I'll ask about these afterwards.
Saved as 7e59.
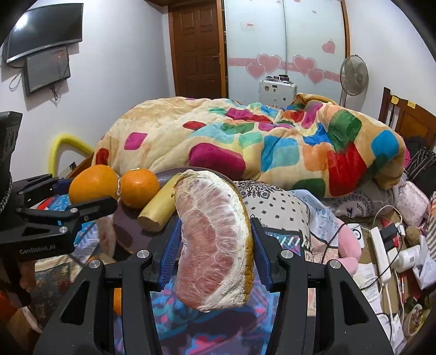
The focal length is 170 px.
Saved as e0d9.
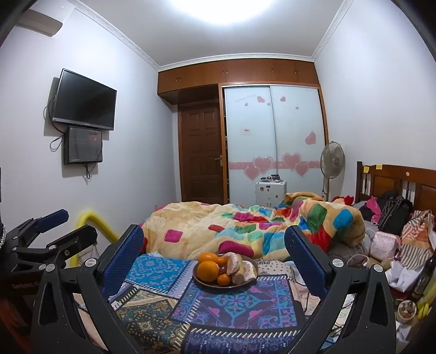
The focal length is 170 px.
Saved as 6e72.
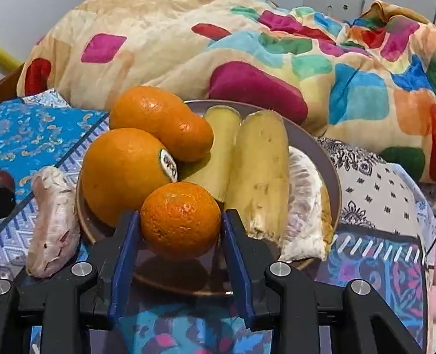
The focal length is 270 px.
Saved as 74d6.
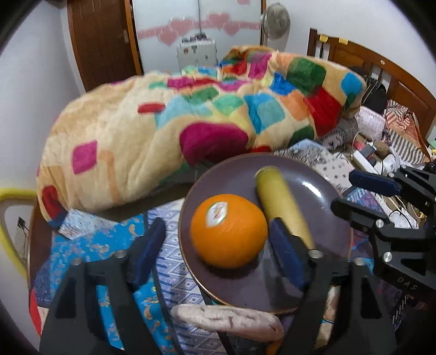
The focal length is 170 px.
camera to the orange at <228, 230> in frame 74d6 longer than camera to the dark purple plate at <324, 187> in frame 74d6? no
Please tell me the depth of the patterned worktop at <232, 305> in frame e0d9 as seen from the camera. approximately 315 mm
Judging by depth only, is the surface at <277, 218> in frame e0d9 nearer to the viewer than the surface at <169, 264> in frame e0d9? no
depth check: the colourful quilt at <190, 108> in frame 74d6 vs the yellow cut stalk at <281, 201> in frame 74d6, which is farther the colourful quilt
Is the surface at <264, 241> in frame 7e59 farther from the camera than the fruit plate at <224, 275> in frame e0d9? no
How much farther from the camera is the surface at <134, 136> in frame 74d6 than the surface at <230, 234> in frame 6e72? 253 mm
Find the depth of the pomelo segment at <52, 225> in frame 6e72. approximately 146 mm
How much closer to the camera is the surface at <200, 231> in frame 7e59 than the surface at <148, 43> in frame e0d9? 1447 mm
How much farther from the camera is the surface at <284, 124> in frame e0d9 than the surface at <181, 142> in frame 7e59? 1613 mm
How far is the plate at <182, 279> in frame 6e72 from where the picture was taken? approximately 141 mm
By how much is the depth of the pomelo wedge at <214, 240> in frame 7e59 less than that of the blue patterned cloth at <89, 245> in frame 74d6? 62 mm
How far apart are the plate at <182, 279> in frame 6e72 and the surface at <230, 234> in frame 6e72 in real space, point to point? approximately 56 mm
